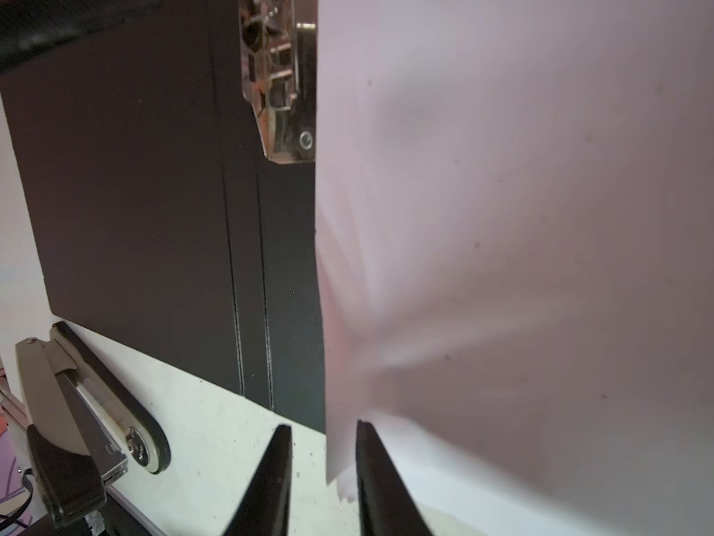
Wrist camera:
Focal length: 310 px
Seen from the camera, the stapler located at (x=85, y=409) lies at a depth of 207 mm.
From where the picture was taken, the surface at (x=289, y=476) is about 82 mm away.
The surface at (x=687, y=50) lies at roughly 68 mm from the camera.
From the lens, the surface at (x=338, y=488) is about 140 mm away.
